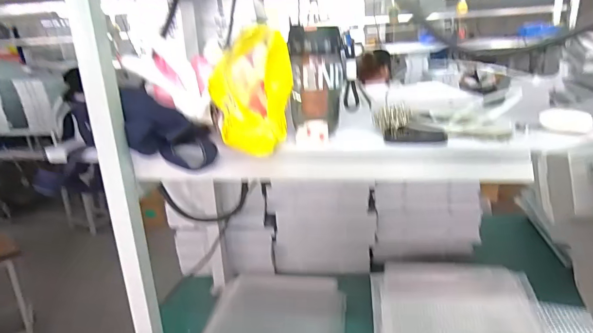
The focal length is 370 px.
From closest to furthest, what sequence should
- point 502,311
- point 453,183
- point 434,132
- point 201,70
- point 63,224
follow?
point 434,132 → point 201,70 → point 502,311 → point 453,183 → point 63,224

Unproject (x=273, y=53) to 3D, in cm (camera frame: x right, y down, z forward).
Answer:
(-2.7, -13.6, 44.4)

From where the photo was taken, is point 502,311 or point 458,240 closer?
point 502,311

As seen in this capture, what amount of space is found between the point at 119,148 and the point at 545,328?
726 millimetres

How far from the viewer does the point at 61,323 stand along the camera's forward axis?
5.814 feet

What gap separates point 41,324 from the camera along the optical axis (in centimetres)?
175.5

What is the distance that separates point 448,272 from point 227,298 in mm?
519

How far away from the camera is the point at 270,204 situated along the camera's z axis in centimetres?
93.4

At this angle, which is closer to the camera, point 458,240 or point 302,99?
point 302,99

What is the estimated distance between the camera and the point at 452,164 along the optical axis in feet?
2.879

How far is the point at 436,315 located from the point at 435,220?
1.036ft

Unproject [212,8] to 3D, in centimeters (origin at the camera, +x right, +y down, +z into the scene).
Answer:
(-17.8, -33.6, 78.6)

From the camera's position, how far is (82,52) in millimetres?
457

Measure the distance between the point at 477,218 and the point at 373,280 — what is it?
329 millimetres

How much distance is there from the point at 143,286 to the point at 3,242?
1.422m

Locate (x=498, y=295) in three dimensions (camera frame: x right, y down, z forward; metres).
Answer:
(0.384, 0.245, 0.702)

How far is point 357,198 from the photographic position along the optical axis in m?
0.915

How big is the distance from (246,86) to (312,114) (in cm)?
10.7

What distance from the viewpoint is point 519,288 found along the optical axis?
715 mm

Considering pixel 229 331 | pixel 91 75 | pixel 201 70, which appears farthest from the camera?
pixel 229 331

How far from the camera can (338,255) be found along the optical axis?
38.65 inches

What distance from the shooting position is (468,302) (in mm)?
697

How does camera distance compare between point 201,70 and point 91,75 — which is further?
point 201,70
